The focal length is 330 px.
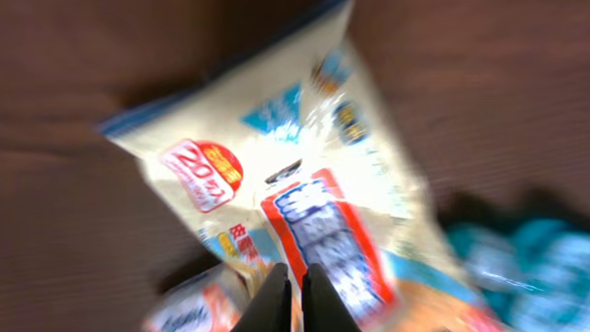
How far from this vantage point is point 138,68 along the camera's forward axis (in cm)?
18.4

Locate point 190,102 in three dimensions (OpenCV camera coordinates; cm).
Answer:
(-5.1, -3.1, 15.9)

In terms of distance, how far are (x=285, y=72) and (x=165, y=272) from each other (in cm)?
14.5

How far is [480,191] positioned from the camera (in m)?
0.20

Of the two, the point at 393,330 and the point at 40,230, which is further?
the point at 40,230

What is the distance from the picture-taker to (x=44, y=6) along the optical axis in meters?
0.18

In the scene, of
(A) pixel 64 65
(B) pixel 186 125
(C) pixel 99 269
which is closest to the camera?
(B) pixel 186 125

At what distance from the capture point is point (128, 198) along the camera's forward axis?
0.20 m

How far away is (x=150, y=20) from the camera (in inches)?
7.08

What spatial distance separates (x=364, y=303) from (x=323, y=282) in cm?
10.7

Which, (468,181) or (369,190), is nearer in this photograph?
(369,190)

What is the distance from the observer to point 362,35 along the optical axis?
0.19 m

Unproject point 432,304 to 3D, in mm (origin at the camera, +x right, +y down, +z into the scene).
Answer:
(75, 75, 176)

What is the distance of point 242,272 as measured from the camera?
176 mm

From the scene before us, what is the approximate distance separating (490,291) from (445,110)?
109 mm

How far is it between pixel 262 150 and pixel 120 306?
0.474 ft

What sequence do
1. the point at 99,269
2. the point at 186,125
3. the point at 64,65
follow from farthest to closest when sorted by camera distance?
1. the point at 99,269
2. the point at 64,65
3. the point at 186,125

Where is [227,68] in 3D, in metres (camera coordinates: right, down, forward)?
(-0.038, -0.055, 0.185)

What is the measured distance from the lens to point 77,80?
0.602ft

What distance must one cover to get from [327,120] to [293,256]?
0.237 feet

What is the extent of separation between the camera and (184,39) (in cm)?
18.2

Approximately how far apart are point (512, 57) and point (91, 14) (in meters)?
0.24
